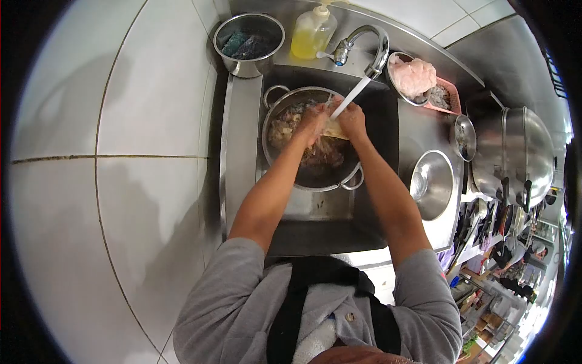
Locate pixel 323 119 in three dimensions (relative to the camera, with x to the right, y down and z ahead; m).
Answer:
(0.068, -0.157, 0.428)

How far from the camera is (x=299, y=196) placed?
2.575 ft

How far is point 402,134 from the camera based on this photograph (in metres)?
0.493

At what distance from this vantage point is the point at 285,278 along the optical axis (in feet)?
0.882

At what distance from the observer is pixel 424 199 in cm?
48.1

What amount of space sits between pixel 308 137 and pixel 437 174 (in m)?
0.458

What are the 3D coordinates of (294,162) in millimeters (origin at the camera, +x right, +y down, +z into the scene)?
(-2, -47, 406)

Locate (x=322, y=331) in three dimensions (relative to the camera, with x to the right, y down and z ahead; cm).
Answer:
(2.9, 15.7, 15.1)

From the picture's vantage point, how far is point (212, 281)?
20.3 centimetres

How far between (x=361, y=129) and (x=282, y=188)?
0.751 ft

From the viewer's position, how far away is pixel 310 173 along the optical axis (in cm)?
69.0

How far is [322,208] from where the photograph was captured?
2.596 ft

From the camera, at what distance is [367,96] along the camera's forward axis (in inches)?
25.40

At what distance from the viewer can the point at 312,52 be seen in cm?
40.2
